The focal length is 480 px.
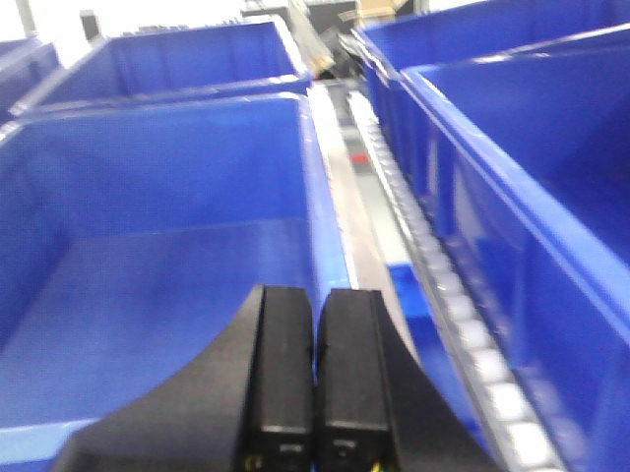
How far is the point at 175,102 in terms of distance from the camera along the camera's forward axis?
53.8 centimetres

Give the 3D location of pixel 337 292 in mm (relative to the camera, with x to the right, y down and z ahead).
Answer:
(8, 19, 116)

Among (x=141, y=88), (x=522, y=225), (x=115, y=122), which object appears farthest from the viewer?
(x=141, y=88)

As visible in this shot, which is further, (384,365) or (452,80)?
(452,80)

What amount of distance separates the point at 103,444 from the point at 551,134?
0.643 meters

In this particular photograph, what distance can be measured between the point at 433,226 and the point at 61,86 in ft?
1.706

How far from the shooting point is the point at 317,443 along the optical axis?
81 millimetres

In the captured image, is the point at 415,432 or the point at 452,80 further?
the point at 452,80

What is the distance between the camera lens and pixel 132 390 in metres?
0.391

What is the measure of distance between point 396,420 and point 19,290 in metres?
0.499

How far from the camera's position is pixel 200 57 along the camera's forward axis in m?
0.943

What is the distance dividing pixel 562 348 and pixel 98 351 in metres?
0.365

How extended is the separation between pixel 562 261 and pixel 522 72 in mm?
383

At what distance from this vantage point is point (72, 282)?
1.710 ft

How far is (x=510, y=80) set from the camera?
22.37 inches

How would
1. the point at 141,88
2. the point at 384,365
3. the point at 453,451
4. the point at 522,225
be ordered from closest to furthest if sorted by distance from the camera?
the point at 453,451 < the point at 384,365 < the point at 522,225 < the point at 141,88

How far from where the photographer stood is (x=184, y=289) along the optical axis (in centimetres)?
49.8

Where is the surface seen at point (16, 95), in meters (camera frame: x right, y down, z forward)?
(-0.459, -0.187, 0.784)

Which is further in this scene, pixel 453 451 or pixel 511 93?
pixel 511 93

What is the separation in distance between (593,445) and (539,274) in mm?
98

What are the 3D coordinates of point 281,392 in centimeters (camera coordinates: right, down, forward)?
(-0.4, 3.2, 8.7)

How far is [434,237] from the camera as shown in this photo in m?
0.561

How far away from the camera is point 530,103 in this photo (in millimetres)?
582
